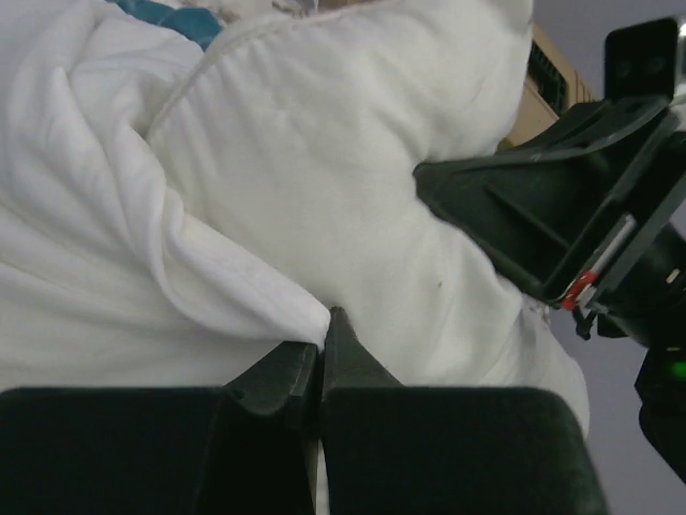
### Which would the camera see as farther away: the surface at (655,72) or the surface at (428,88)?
the surface at (655,72)

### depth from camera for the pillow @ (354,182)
about 146 mm

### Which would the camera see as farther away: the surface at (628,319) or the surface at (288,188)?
the surface at (628,319)

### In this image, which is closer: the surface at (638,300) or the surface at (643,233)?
the surface at (643,233)

